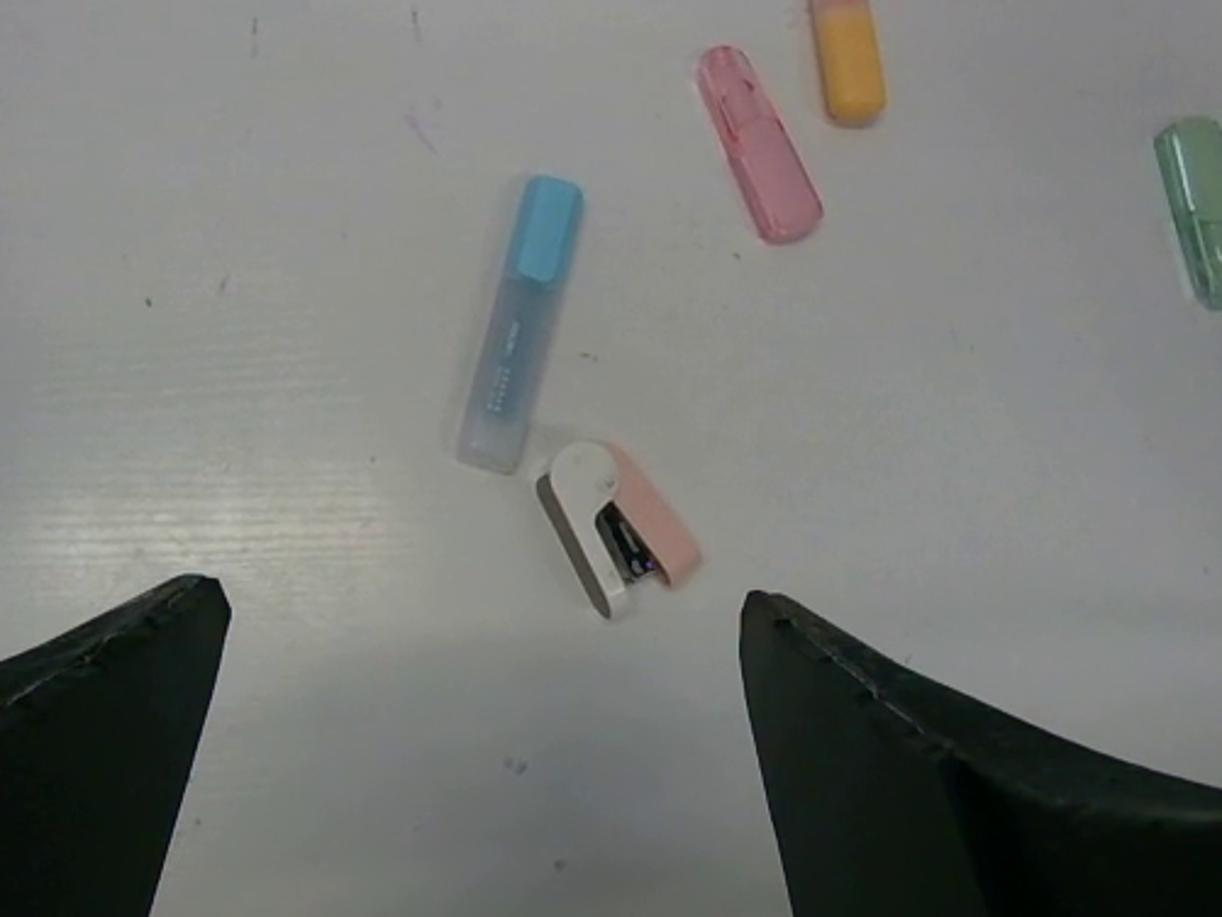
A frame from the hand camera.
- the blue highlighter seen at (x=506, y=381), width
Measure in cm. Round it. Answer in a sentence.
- The width across the blue highlighter seen at (x=506, y=381) works out to 2cm.
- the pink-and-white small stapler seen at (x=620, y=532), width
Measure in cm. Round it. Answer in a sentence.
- The width across the pink-and-white small stapler seen at (x=620, y=532) works out to 4cm.
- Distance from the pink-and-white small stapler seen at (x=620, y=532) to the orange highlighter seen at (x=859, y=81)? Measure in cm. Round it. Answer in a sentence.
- The pink-and-white small stapler seen at (x=620, y=532) lies at a distance from the orange highlighter seen at (x=859, y=81) of about 22cm.
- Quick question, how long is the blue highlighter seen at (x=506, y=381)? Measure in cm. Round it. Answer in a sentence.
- Based on the photo, the length of the blue highlighter seen at (x=506, y=381) is estimated at 11cm.
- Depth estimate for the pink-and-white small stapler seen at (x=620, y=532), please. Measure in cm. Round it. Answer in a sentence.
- The pink-and-white small stapler seen at (x=620, y=532) has a depth from the camera of 35cm.
